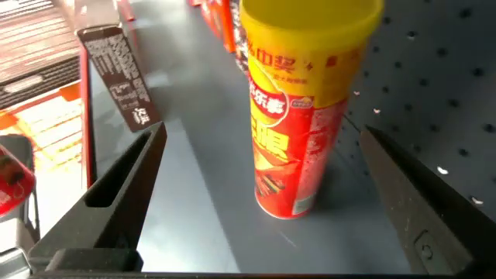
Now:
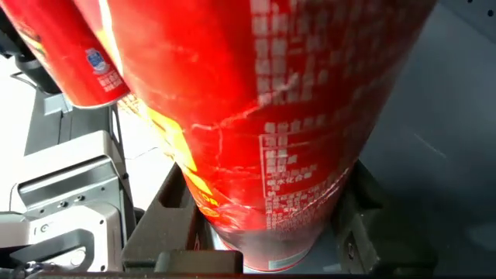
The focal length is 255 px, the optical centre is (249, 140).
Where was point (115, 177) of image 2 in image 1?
[28, 268]
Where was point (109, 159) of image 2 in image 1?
[21, 251]
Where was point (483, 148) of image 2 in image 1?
[323, 234]
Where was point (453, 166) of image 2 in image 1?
[305, 251]
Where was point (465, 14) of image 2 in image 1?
hidden
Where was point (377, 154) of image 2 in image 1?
[255, 243]
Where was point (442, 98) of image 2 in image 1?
hidden
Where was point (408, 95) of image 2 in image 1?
hidden
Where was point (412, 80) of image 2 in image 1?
hidden
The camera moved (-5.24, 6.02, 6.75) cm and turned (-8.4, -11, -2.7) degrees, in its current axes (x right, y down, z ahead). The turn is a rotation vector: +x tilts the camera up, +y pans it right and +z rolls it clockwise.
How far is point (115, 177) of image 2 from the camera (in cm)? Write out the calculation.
Match in image 1: (28, 268)
Lens distortion: small
Corrected for the turn = (28, 268) rotated by (8.4, 11, 2.7) degrees = (107, 204)
Parallax in y = 204 - 177 = 27 px
Pixels from centre = 204 - 140 = 64 px
Depth = (focal length × move down - pixels from centre × move ahead) / parallax = (255 × 6.02 - 64 × 6.75) / 27 = (1535.1 - 432) / 27 = 1103.1 / 27 = 40.9 cm
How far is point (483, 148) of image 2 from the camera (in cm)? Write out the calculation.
Match in image 1: (323, 234)
Lens distortion: small
Corrected for the turn = (323, 234) rotated by (8.4, 11, 2.7) degrees = (371, 203)
Parallax in x = 371 - 483 = -112 px
Pixels from centre = 371 - 249 = 122 px
Depth = (focal length × move right - pixels from centre × move ahead) / parallax = (255 × (-5.24) - 122 × 6.75) / (-112) = (-1336.2 - 823.5) / (-112) = -2159.7 / (-112) = 19.3 cm
